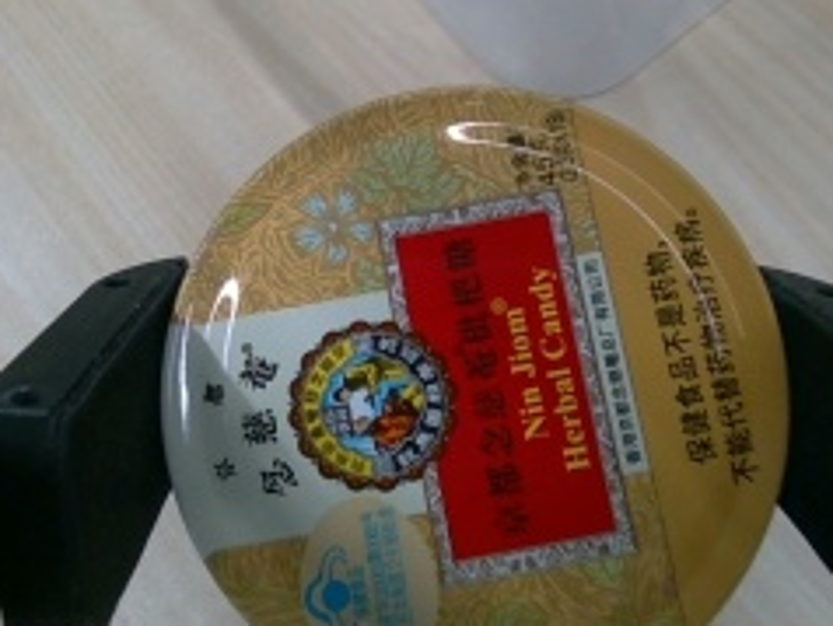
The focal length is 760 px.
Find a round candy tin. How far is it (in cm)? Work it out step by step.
Location: (474, 396)
Endpoints: (169, 375), (782, 375)
Apparent size = 782 - 169 = 613 px
Real size ~ 6.4 cm
Depth = focal length * real size / apparent size = 760 * 6.4 / 613 = 7.9 cm
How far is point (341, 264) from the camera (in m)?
0.080
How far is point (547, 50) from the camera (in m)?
0.203
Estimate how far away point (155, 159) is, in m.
0.193
